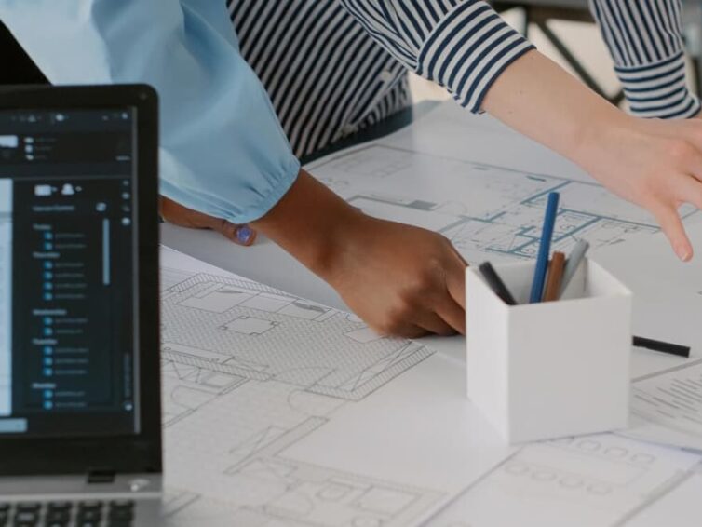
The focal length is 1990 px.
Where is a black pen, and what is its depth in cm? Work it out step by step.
Location: (661, 346)
Edge pixels: (632, 340), (690, 350)
Apparent size = sqrt((690 - 632)^2 + (350 - 340)^2) = 59 px
True size: about 4.1 cm
Depth = focal length * true size / apparent size = 1990 * 4.1 / 59 = 138.3 cm
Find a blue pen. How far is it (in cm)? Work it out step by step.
Location: (545, 248)
Edge pixels: (533, 303), (554, 193)
Apparent size = sqrt((554 - 533)^2 + (303 - 193)^2) = 112 px
True size: about 7.4 cm
Depth = focal length * true size / apparent size = 1990 * 7.4 / 112 = 131.5 cm
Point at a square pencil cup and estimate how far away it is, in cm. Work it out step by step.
Location: (550, 355)
Edge pixels: (466, 288), (627, 415)
Apparent size = sqrt((627 - 466)^2 + (415 - 288)^2) = 205 px
True size: about 12.9 cm
Depth = focal length * true size / apparent size = 1990 * 12.9 / 205 = 125.2 cm
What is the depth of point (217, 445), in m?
1.263
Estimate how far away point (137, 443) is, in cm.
117.2
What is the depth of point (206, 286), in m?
1.504
